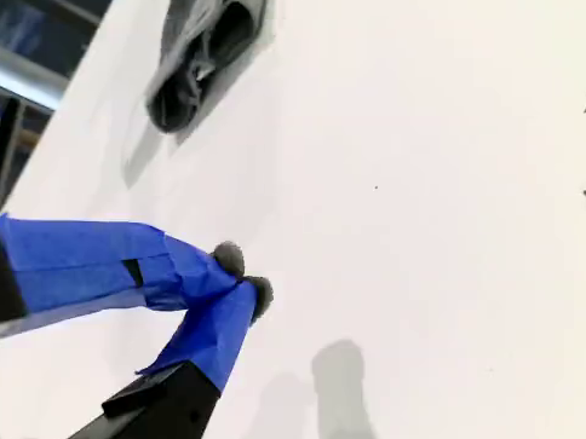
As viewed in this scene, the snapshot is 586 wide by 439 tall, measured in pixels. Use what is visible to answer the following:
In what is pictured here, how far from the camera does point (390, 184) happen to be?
0.533ft

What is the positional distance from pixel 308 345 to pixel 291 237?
42mm

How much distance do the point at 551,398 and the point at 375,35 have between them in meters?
0.135

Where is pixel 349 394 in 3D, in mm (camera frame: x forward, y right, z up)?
(147, 15, -47)

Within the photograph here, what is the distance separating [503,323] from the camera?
12.0 cm

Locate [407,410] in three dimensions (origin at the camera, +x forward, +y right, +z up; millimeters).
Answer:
(131, 27, -46)

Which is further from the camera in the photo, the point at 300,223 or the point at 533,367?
the point at 300,223

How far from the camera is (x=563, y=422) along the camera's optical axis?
0.103 m

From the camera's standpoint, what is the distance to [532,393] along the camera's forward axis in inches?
4.31

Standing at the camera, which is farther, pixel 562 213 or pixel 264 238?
pixel 264 238

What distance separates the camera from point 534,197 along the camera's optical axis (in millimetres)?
124

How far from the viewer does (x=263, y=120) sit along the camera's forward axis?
0.240 m

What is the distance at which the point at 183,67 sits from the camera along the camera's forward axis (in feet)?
0.968

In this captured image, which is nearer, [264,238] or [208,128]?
[264,238]

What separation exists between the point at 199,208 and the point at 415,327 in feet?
0.480

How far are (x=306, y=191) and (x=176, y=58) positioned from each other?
140 millimetres

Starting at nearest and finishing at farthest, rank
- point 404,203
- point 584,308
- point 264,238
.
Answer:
point 584,308 → point 404,203 → point 264,238

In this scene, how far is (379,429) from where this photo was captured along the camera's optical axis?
0.444 feet

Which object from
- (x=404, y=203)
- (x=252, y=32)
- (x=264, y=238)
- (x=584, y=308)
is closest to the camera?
(x=584, y=308)

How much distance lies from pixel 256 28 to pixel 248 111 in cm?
5.3

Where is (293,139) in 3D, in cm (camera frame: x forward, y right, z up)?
(21.4, 0.0, 3.1)

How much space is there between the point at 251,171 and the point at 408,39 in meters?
0.085

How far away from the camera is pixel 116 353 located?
0.870 ft
